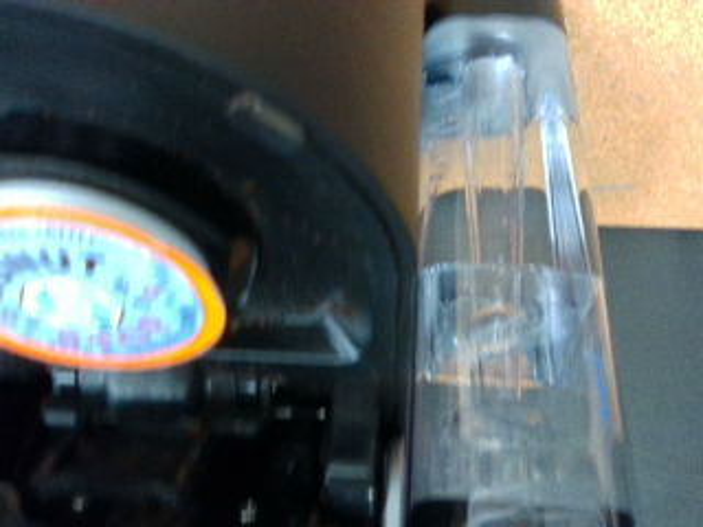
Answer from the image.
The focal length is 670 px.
Pixel x=578, y=225 is it farther from camera than pixel x=115, y=497?
yes
Estimate the extra distance from the camera to pixel x=108, y=462 compared with pixel x=161, y=128. Answer in centimeters. Roughly is fine.
4 cm
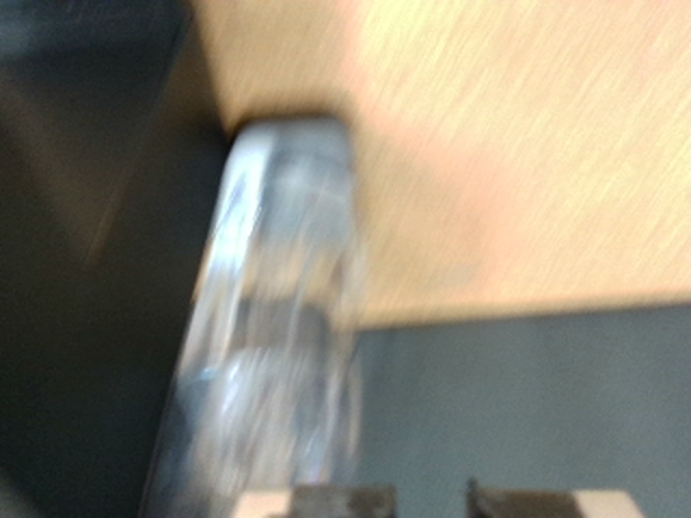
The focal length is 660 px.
Estimate the extra distance from the camera to pixel x=646, y=359 compared with pixel x=668, y=141. Answer in centimeters. Roughly is fine.
8 cm
